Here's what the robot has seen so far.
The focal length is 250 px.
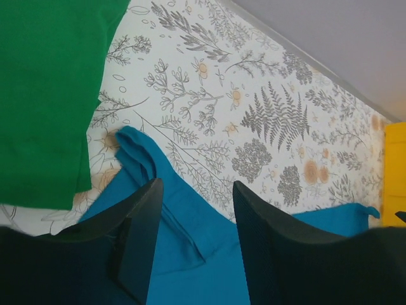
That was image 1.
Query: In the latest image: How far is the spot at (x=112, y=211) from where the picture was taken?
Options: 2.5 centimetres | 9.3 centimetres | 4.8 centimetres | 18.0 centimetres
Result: 9.3 centimetres
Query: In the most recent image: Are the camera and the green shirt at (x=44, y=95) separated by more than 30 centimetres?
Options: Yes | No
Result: No
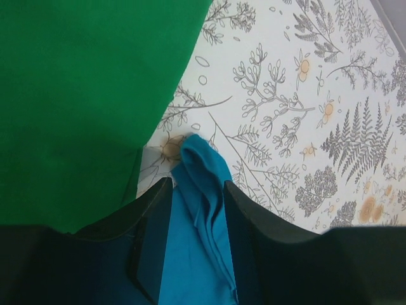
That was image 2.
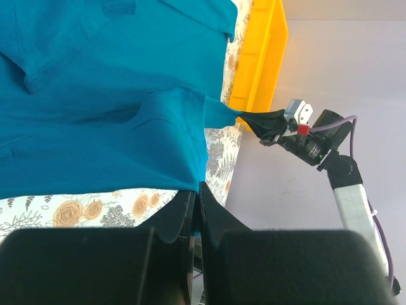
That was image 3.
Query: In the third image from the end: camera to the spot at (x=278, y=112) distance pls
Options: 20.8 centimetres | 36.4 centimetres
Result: 36.4 centimetres
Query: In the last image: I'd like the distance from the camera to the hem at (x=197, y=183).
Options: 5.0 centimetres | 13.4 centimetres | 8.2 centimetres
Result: 13.4 centimetres
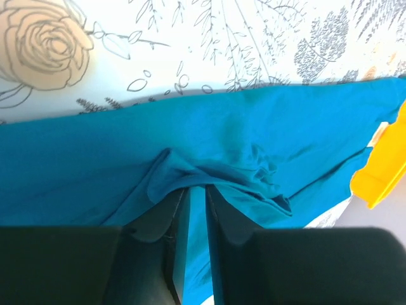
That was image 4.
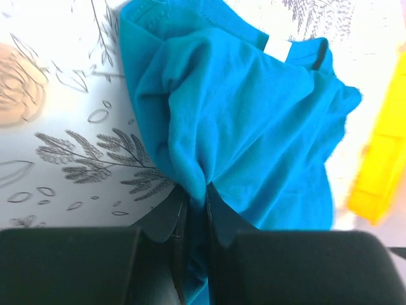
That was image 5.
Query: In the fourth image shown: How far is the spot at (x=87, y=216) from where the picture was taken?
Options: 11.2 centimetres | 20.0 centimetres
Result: 11.2 centimetres
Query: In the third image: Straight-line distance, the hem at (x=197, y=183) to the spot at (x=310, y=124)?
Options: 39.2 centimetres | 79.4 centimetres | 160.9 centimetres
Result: 79.4 centimetres
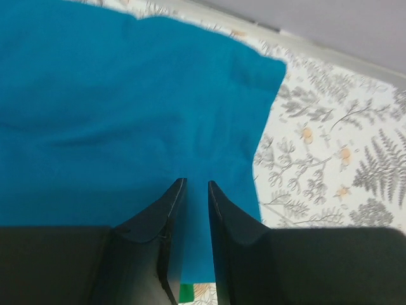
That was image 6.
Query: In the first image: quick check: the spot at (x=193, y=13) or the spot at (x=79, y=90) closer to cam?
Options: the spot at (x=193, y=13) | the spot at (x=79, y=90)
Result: the spot at (x=79, y=90)
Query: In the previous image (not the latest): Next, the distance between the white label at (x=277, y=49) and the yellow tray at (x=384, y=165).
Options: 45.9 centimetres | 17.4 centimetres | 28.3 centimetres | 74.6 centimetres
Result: 45.9 centimetres
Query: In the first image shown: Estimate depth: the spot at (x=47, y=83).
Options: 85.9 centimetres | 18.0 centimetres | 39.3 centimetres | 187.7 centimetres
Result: 18.0 centimetres
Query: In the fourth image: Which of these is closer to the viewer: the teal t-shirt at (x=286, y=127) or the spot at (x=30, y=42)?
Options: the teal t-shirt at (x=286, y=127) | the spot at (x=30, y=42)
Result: the spot at (x=30, y=42)
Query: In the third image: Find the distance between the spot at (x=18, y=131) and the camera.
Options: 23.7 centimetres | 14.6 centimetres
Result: 23.7 centimetres
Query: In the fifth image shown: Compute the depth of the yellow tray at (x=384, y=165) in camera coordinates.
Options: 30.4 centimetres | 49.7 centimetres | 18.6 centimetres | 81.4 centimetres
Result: 49.7 centimetres
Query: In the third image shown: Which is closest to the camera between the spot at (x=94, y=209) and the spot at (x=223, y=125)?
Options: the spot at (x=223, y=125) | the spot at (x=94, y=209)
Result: the spot at (x=94, y=209)
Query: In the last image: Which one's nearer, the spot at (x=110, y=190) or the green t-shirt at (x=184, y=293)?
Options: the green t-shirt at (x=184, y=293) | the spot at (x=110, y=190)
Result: the spot at (x=110, y=190)
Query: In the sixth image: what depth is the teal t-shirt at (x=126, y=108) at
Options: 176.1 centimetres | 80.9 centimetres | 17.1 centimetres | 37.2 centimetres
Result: 17.1 centimetres
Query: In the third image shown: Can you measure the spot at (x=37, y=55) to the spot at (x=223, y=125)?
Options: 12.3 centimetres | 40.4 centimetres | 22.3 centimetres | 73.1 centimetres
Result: 40.4 centimetres
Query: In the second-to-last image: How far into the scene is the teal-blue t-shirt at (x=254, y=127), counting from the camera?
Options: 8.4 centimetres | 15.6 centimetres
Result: 15.6 centimetres
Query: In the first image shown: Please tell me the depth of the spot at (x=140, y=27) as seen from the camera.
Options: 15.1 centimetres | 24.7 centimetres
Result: 24.7 centimetres
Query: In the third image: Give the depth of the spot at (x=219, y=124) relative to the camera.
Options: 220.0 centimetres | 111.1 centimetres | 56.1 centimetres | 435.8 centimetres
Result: 56.1 centimetres
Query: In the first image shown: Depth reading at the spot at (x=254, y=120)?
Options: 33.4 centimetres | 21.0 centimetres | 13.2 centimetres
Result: 33.4 centimetres
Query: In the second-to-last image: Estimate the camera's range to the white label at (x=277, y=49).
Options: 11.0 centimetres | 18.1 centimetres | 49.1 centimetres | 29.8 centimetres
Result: 18.1 centimetres
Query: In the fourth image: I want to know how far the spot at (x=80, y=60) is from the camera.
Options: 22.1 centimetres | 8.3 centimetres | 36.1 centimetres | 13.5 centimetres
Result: 8.3 centimetres
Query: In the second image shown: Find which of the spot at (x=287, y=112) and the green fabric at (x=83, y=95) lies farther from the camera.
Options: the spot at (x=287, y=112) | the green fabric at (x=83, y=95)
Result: the spot at (x=287, y=112)
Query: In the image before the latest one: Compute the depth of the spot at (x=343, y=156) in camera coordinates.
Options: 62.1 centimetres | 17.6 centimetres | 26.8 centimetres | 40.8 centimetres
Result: 40.8 centimetres
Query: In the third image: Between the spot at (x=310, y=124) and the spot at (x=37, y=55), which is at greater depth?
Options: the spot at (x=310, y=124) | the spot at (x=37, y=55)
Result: the spot at (x=310, y=124)
